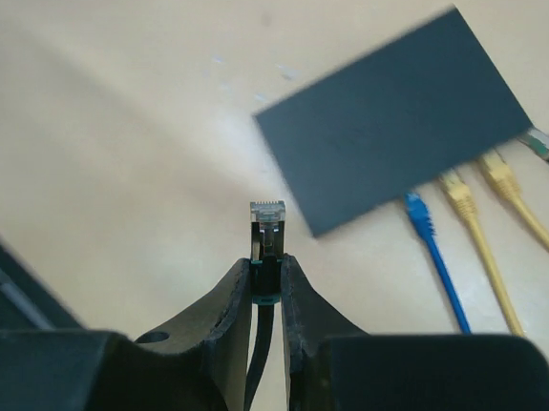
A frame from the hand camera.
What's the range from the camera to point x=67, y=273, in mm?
325 mm
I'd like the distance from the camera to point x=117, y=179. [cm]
32.9 cm
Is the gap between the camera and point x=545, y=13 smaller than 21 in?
yes
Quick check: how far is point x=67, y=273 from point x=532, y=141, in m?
0.379 m
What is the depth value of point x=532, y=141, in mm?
258 mm
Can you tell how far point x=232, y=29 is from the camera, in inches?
13.0 in
